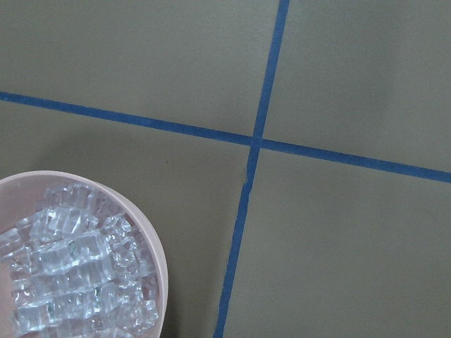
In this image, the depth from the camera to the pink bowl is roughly 11.6 in.
